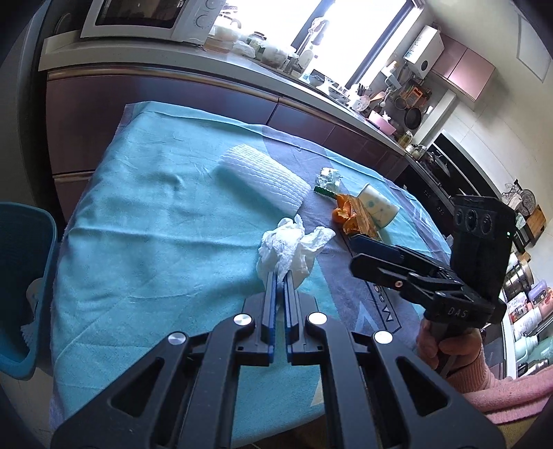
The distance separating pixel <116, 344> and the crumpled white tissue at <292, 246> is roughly thirteen centimetres.
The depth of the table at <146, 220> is fifteen centimetres.
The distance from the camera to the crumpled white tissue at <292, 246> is twelve centimetres.
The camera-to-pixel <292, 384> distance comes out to twelve centimetres.
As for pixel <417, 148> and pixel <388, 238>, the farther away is pixel <417, 148>.
